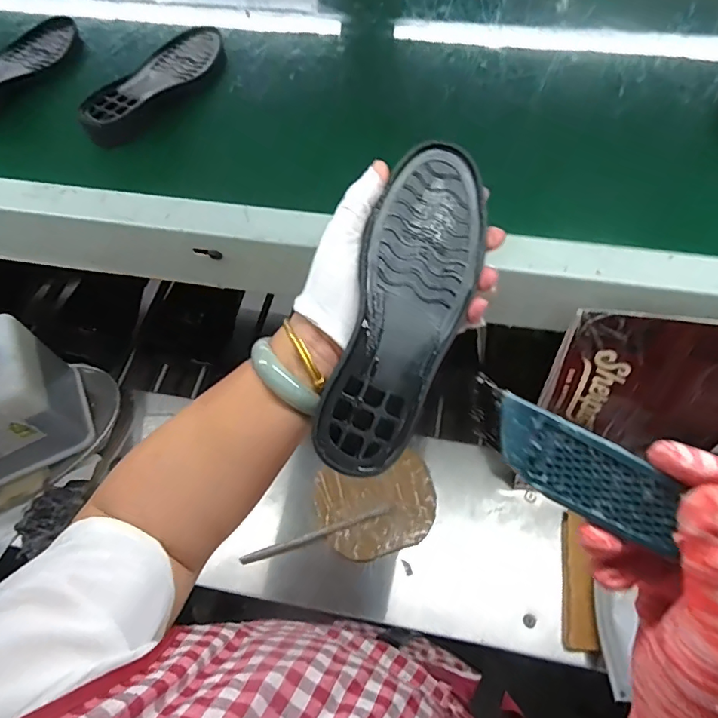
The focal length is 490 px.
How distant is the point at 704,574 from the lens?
185 mm

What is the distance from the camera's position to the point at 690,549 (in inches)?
7.48

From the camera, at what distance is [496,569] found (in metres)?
0.61

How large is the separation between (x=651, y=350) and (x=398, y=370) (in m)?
0.25

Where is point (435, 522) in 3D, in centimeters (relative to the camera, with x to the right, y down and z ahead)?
(10.0, 21.2, 63.7)

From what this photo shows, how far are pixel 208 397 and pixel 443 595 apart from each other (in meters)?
0.42

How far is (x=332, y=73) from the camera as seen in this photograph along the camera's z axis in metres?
0.57

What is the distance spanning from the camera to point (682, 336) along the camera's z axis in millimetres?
397

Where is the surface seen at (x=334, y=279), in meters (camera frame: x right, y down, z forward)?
(-0.016, -0.050, 0.311)

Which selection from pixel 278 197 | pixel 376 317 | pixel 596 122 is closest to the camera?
pixel 376 317

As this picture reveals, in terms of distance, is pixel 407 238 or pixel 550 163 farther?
pixel 550 163

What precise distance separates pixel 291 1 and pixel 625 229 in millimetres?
1061

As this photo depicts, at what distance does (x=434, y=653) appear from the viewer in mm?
501

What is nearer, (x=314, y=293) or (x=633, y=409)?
(x=314, y=293)

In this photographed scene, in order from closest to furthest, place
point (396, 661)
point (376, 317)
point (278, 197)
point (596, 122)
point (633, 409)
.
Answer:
point (376, 317)
point (396, 661)
point (633, 409)
point (596, 122)
point (278, 197)

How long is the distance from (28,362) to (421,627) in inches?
22.16

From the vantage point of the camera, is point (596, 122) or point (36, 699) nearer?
point (36, 699)

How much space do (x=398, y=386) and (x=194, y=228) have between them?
26.4 cm

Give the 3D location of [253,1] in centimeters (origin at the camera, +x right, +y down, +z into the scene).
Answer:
(-24.8, -84.4, 115.5)

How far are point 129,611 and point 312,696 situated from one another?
0.11 metres

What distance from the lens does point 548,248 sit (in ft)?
1.35

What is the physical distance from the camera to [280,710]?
0.808 ft

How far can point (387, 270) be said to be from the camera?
318mm
